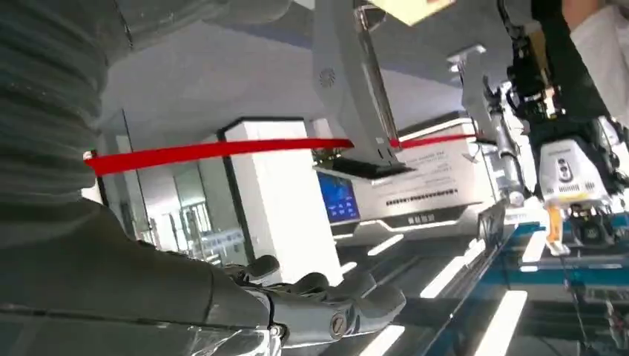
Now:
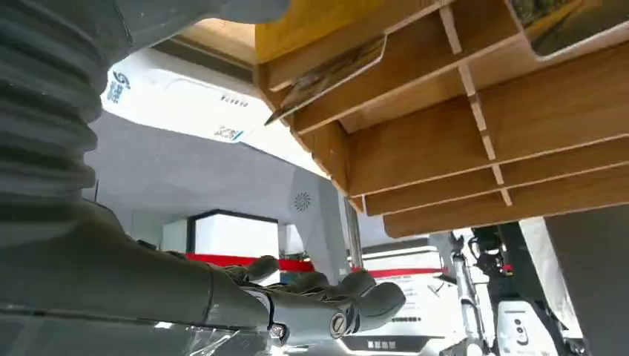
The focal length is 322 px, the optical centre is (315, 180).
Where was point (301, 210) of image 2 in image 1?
[327, 86]
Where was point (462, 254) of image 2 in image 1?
[500, 108]
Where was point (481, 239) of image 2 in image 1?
[521, 88]
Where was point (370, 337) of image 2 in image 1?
[410, 215]
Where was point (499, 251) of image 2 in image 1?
[541, 95]
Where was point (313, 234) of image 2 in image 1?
[343, 109]
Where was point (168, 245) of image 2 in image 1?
[206, 160]
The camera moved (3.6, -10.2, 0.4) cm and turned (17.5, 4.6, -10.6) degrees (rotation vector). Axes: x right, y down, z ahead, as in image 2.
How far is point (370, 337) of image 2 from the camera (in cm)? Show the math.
In image 1: (410, 215)
Lens distortion: small
Without the rotation = (410, 215) rotated by (-17.5, -4.6, 10.6) degrees = (372, 335)
Disparity in x = 372 - 370 = 2 px, too small to triangulate
Depth by eye ≈ 809.2 cm
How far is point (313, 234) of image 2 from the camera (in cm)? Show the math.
In image 1: (343, 109)
Lens distortion: small
Without the rotation = (343, 109) rotated by (-17.5, -4.6, 10.6) degrees = (320, 212)
Disparity in y = 212 - 234 = -22 px
Pixels from centre = 212 - 180 = 32 px
Depth = (focal length × move down - pixels from centre × move ahead) / disparity = (322 × (-10.2) - 32 × 0.4) / (-22) = (-3284.4 - 12.8) / (-22) = -3297.2 / (-22) = 149.9 cm
